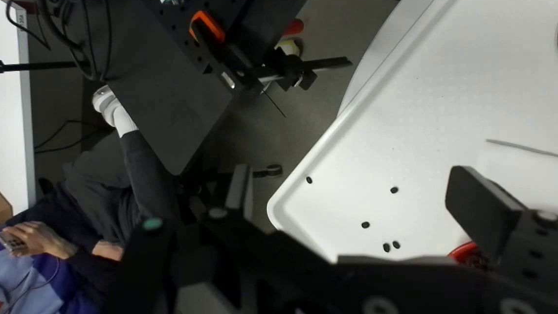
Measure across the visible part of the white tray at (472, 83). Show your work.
Physical size ≈ 31.5 cm
Edge pixels: (430, 6), (430, 255)
Apparent size = 255 - 6 = 249 px
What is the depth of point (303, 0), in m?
0.328
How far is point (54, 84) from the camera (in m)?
2.382
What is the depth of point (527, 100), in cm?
37.8
